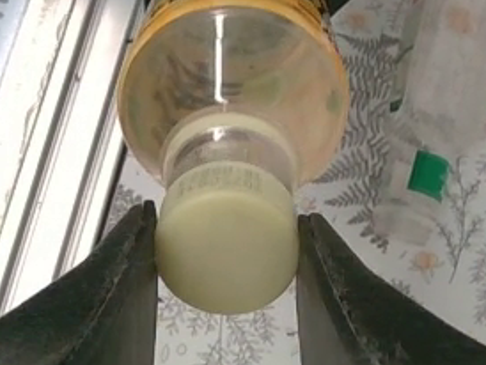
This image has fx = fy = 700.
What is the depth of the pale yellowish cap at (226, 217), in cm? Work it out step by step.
Real size ≈ 3.0 cm
Edges: (226, 162), (226, 314)
Size in the image = 314 - 162 = 152 px
Depth = focal length · real size / size in the image = 700 · 3.0 / 152 = 13.8 cm
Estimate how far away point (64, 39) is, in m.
0.479
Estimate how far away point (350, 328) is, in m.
0.086
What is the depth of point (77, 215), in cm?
45.8
